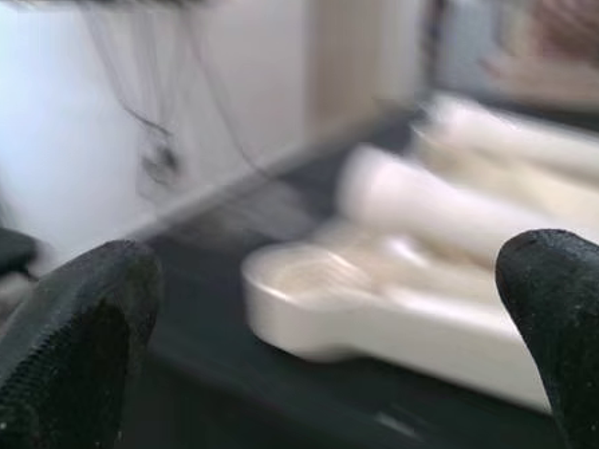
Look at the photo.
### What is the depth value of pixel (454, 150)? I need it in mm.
504 mm

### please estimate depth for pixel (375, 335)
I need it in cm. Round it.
29 cm

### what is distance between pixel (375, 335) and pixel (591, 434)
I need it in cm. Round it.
21 cm

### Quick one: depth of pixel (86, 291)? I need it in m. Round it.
0.07 m

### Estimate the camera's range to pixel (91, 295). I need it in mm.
74 mm

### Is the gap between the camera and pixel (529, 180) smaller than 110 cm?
yes

